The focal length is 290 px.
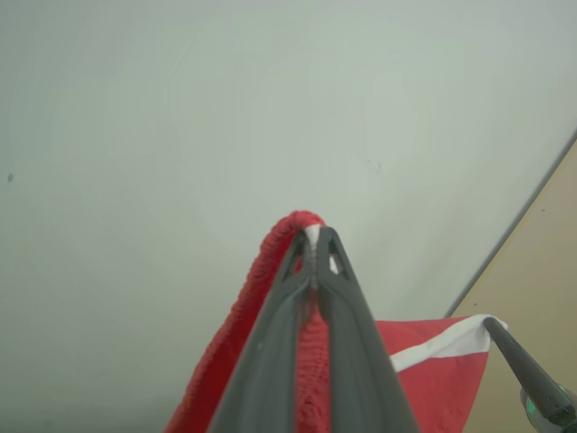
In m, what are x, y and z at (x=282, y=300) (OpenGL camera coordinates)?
(-0.001, -0.022, -0.075)

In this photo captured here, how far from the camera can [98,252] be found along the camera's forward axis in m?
0.39

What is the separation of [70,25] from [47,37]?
0.02m

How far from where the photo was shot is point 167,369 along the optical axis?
1.721ft

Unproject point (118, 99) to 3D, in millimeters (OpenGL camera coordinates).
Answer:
(-192, 133, -345)

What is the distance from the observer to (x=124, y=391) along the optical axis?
49.3 centimetres

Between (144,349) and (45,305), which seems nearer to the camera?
(45,305)

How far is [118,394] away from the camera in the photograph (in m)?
0.49

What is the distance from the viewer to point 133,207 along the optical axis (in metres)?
0.40

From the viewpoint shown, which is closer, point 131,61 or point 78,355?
point 131,61

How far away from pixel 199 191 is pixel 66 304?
0.747 feet

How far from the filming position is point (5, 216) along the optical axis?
1.067 ft

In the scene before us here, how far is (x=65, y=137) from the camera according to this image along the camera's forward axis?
1.088 ft

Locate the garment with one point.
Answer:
(435,367)

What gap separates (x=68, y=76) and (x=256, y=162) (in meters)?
0.23

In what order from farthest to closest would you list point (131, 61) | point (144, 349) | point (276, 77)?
point (144, 349), point (276, 77), point (131, 61)

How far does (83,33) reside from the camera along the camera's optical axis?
30.7cm

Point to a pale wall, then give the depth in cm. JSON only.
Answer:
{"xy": [165, 119], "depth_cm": 37.9}

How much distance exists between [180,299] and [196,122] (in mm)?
279
